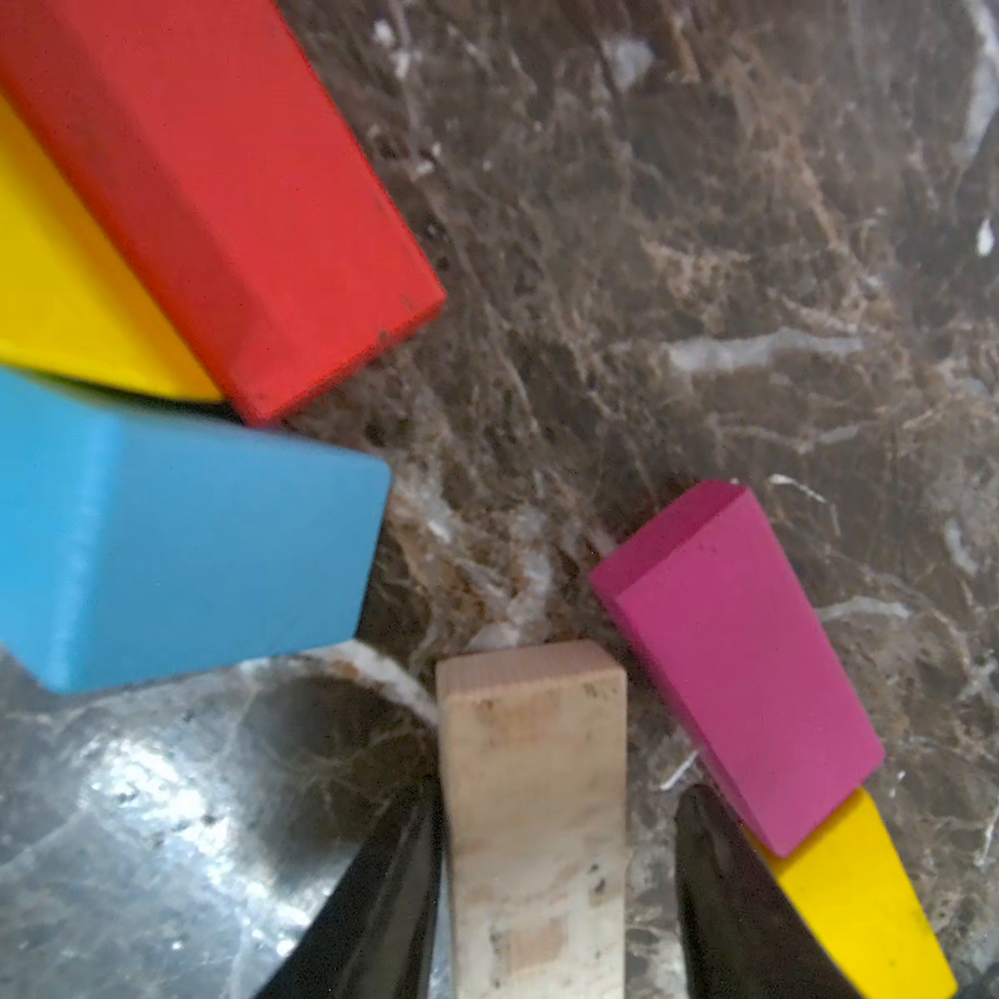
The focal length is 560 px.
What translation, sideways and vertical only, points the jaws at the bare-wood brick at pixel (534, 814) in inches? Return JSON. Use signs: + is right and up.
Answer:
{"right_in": -0.1, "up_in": 0.3}
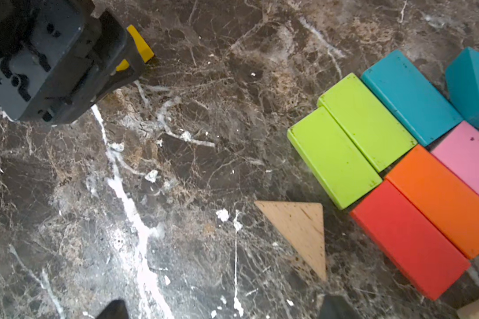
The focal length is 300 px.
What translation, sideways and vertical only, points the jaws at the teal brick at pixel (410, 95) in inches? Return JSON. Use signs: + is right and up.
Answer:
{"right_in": 4.7, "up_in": 1.1}
